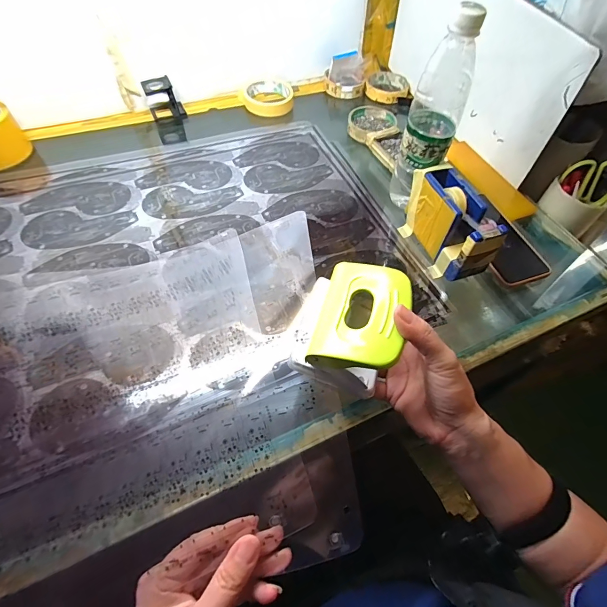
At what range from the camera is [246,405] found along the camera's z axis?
0.908ft

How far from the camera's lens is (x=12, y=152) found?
1.866ft

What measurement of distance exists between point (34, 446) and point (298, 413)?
0.245 metres

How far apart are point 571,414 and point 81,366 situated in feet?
6.010

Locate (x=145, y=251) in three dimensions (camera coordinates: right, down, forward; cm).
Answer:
(-19.6, -6.3, 45.8)

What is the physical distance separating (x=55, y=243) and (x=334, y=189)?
37.6 centimetres

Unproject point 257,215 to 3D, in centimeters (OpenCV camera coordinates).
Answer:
(-6.2, -12.2, 50.1)

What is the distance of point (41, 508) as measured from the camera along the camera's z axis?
28.4 cm

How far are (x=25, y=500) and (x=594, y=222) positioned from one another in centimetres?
76.3

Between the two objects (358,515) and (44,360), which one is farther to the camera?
(358,515)

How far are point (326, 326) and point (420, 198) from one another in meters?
0.265

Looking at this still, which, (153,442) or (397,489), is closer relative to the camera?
(153,442)

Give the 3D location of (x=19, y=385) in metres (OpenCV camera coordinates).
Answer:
(-0.273, 0.081, 0.355)

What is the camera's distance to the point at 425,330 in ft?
0.833

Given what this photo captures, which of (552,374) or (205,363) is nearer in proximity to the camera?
(205,363)

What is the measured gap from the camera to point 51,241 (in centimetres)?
46.7

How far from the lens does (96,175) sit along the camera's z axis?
54.9 centimetres

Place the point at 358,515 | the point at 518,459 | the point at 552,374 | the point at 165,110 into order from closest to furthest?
the point at 518,459 < the point at 358,515 < the point at 165,110 < the point at 552,374

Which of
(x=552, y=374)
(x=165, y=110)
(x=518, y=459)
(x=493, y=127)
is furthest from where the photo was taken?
(x=552, y=374)

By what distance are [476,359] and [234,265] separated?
11.49 inches

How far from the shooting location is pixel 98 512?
26.6 centimetres

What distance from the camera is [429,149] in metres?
0.432

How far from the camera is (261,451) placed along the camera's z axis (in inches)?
10.18
